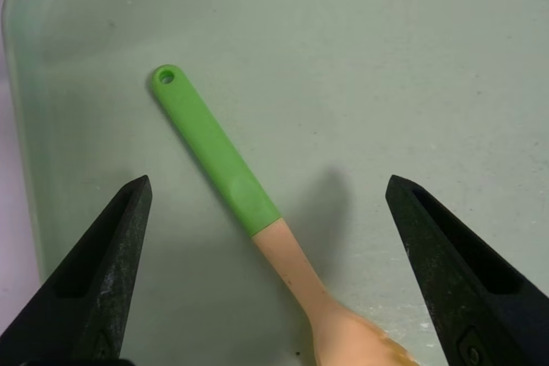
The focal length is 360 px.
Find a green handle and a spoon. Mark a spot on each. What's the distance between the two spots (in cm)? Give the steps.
Green handle: at (217, 155), depth ≈ 14.6 cm
Spoon: at (357, 353), depth ≈ 13.9 cm
Offset in the image plane ≈ 9.6 cm
Depth offset = 14.6 - 13.9 = 0.7 cm
Distance = √(offset in the image plane² + depth offset²) = √(9.6² + 0.7²) = 9.6 cm
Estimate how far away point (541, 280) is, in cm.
15.1
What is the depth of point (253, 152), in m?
0.15
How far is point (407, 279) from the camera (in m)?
0.15
